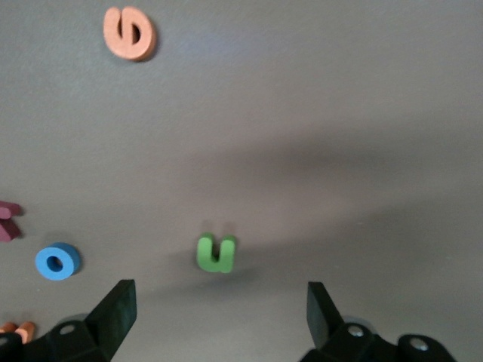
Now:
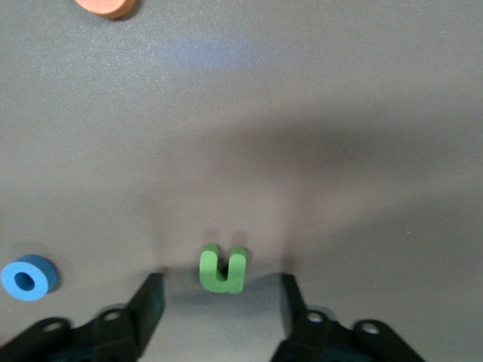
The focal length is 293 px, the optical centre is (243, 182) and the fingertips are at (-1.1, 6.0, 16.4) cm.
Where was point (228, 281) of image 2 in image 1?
[219, 262]
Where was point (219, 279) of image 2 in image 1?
[213, 261]
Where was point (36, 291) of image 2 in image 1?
[63, 272]
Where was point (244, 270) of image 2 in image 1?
[233, 253]
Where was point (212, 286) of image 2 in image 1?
[207, 267]
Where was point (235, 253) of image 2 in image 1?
[226, 240]
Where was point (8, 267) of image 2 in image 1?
[42, 251]
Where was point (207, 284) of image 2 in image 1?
[203, 265]
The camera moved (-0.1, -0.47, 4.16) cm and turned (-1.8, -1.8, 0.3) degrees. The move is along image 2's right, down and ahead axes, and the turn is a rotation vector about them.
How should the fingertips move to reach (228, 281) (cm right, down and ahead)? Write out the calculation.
Match in image 1: (219, 262)
Lens distortion: small
With the camera's turn undone = (219, 262) rotated by (1.8, 1.8, -0.3) degrees = (229, 252)
Shift in y = 252 − 281 = -29 px
Pixels from centre = 252 − 182 = 70 px
Depth = (focal length × move down − pixels from centre × move ahead) / shift = (293 × (-0.47) − 70 × 4.16) / (-29) = (-137.71 − 291.2) / (-29) = -428.91 / (-29) = 14.8 cm
Right of the camera = (x − centre x) × depth / focal length = (228 − 243) × 14.8 / 293 = -0.8 cm
Down from the camera = (y − centre y) × depth / focal length = (281 − 182) × 14.8 / 293 = 5.0 cm
Offset = (right, down, depth) − fingertips = (-0.8, 5.0, 14.8) − (-1.1, 6.0, 16.4) = (0.3, -1.0, -1.6) cm
Between the fingers? maybe
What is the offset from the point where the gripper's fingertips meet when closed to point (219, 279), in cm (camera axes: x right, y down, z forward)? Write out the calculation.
Match in image 1: (213, 261)
Lens distortion: small
With the camera's turn undone = (213, 261) rotated by (1.8, 1.8, -0.3) degrees = (223, 251)
Shift in y = 251 − 279 = -28 px
Pixels from centre = 251 − 182 = 69 px
Depth = (focal length × move down − pixels from centre × move ahead) / shift = (293 × (-0.47) − 69 × 4.16) / (-28) = (-137.71 − 287.04) / (-28) = -424.75 / (-28) = 15.2 cm
Right of the camera = (x − centre x) × depth / focal length = (219 − 243) × 15.2 / 293 = -1.2 cm
Down from the camera = (y − centre y) × depth / focal length = (279 − 182) × 15.2 / 293 = 5.0 cm
Offset = (right, down, depth) − fingertips = (-1.2, 5.0, 15.2) − (-1.1, 6.0, 16.4) = (-0.1, -1.0, -1.2) cm
Between the fingers? maybe
